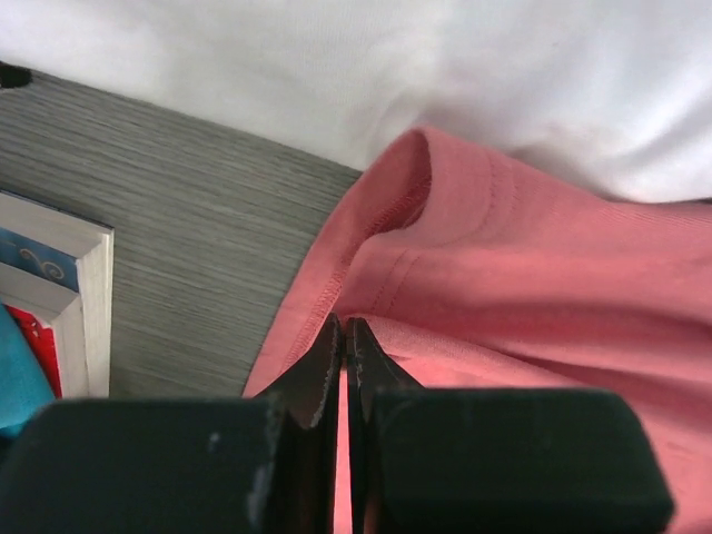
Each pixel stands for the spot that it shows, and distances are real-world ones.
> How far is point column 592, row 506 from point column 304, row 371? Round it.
7 centimeters.
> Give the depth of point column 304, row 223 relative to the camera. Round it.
16 centimeters.
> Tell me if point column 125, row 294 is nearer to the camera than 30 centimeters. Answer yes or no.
Yes.
